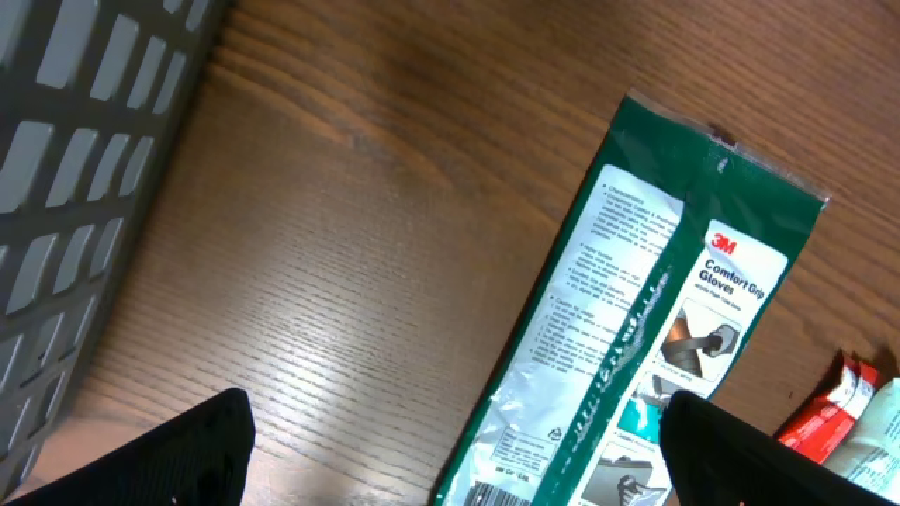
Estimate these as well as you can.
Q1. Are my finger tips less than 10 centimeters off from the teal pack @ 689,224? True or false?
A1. false

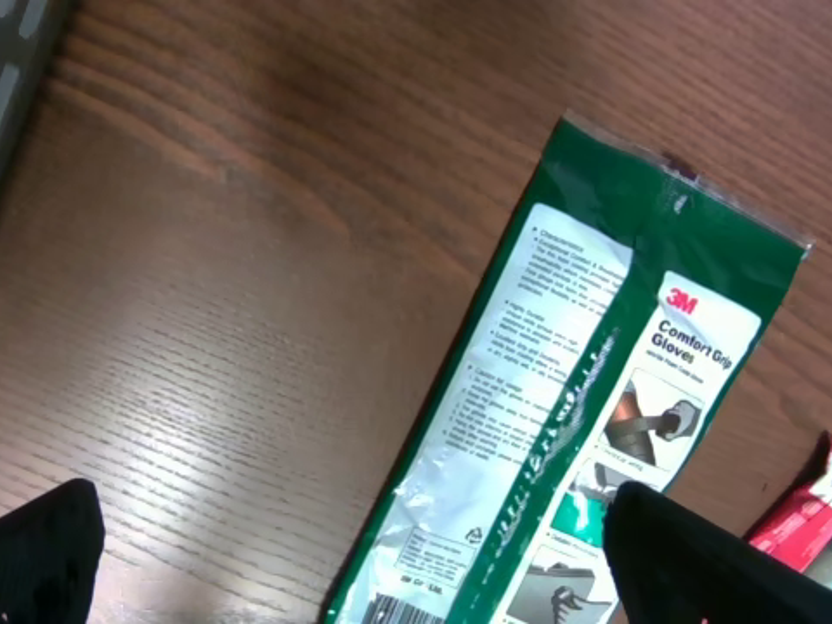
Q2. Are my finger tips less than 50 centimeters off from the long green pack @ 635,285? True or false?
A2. true

